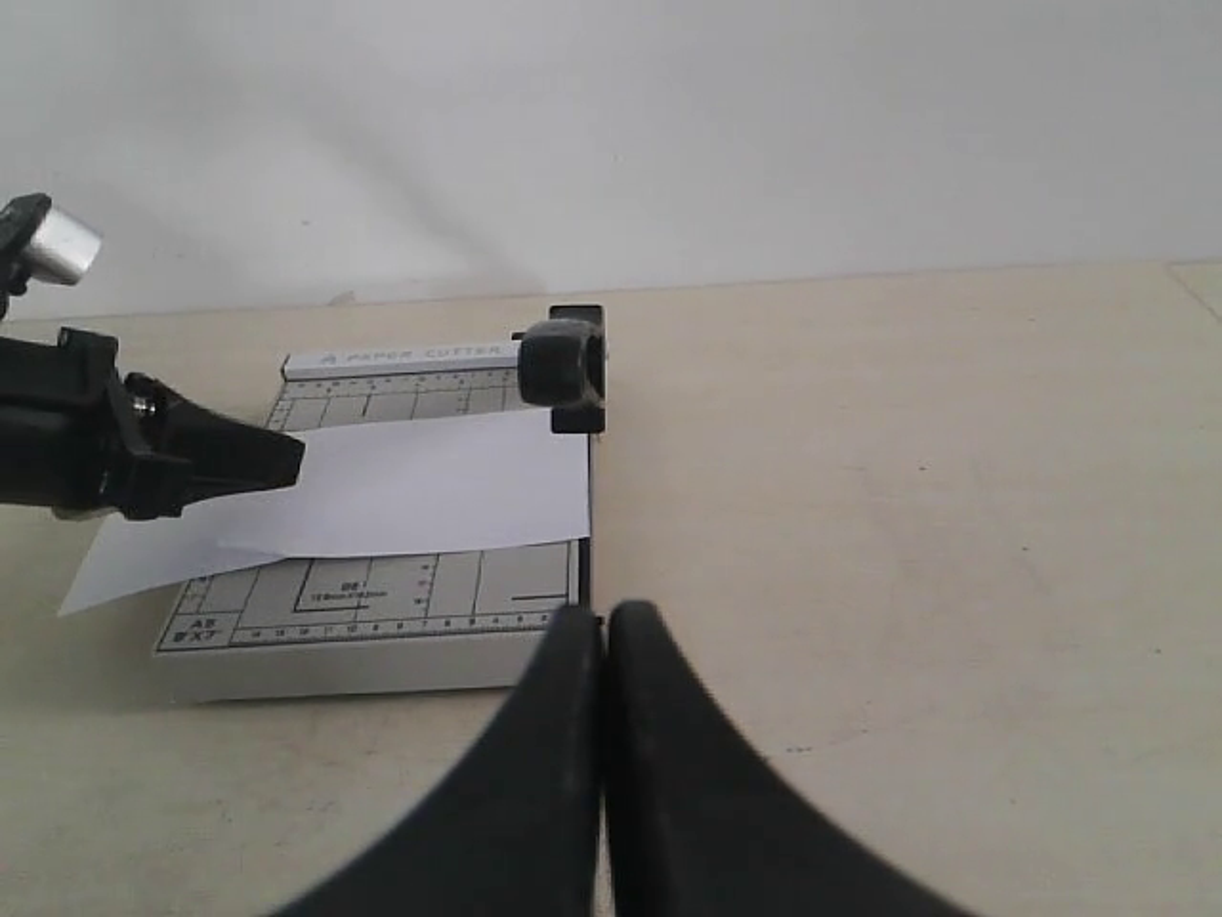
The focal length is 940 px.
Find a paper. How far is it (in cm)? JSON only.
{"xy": [482, 482], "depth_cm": 46.9}
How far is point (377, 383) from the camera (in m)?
0.55
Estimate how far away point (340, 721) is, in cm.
40.6
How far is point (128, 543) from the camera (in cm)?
46.2
